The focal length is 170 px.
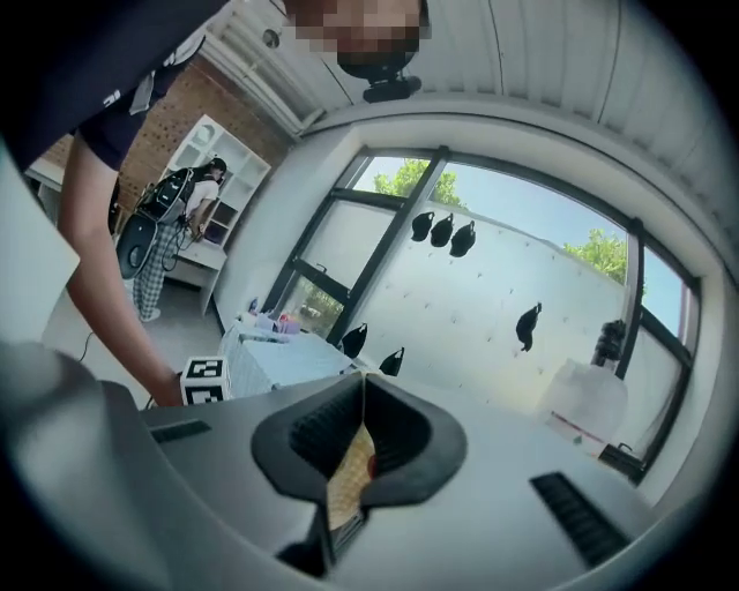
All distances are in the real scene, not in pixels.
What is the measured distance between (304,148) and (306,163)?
1.634 ft

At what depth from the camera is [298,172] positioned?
162.1 centimetres

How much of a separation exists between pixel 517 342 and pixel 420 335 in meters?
0.56

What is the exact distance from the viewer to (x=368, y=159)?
1.67 metres

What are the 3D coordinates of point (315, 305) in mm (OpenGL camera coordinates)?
(-436, -114, -1480)

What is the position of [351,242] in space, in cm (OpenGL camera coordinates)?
(-11.9, 40.7, -140.6)

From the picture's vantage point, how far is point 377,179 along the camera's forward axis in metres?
1.53

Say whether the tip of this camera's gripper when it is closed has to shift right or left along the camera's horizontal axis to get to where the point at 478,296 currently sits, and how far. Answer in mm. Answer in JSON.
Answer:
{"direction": "right", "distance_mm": 672}

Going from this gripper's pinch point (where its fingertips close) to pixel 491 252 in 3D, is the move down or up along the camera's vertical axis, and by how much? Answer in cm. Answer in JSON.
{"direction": "up", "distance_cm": 30.4}

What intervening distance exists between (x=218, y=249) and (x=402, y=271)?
6.587ft

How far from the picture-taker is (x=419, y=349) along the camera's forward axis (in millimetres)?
1011

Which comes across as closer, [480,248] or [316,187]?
[480,248]

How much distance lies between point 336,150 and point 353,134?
0.992ft

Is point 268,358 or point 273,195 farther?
point 273,195

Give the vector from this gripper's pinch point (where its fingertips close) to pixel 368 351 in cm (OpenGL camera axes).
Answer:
(2.7, -35.1, -104.5)

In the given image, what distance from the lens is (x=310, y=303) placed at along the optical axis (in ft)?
5.01

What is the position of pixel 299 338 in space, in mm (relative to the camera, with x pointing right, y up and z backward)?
(-313, -220, -779)

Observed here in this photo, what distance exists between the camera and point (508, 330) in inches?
31.64

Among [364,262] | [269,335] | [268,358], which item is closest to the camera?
[268,358]

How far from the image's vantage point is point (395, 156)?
1.48 meters

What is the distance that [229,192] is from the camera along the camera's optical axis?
60.52 inches

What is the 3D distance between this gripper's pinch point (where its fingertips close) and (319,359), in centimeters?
63.1

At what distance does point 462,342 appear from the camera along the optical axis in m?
0.91

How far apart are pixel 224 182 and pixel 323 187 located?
47.08 inches

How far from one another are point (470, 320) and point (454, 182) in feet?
3.51

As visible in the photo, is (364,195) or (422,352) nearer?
(422,352)

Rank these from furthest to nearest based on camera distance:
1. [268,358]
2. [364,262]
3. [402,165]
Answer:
1. [402,165]
2. [364,262]
3. [268,358]
